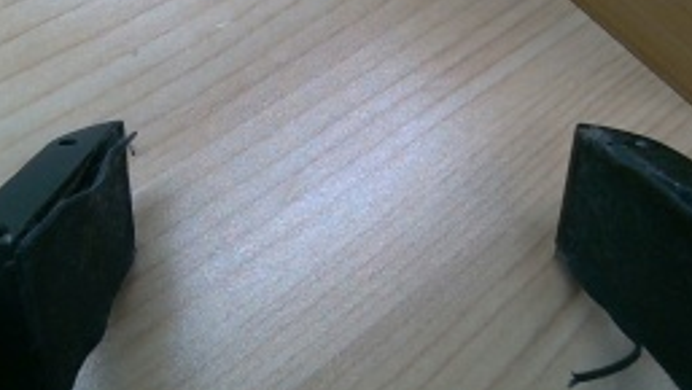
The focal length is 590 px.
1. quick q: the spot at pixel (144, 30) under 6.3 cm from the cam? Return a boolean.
false
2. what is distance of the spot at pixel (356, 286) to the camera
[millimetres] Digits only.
102
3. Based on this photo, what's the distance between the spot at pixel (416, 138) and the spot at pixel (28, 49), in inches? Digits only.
3.2
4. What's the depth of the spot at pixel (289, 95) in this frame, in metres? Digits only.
0.116
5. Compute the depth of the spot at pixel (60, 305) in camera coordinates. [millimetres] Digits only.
65
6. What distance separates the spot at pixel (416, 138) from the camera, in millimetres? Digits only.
115
